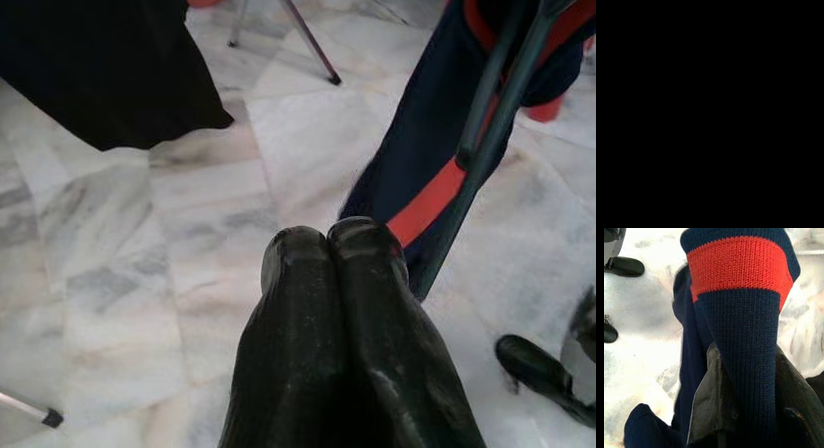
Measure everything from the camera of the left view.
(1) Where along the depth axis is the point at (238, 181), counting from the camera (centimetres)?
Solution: ~98.1 cm
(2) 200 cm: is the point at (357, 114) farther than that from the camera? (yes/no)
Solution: no
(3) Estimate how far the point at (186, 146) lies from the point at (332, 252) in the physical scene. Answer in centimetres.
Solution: ~104.9 cm
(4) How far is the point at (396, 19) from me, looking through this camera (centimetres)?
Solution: ~119.4 cm
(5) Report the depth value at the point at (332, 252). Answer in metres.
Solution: ~0.082 m
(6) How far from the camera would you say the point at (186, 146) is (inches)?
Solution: ~41.8 in
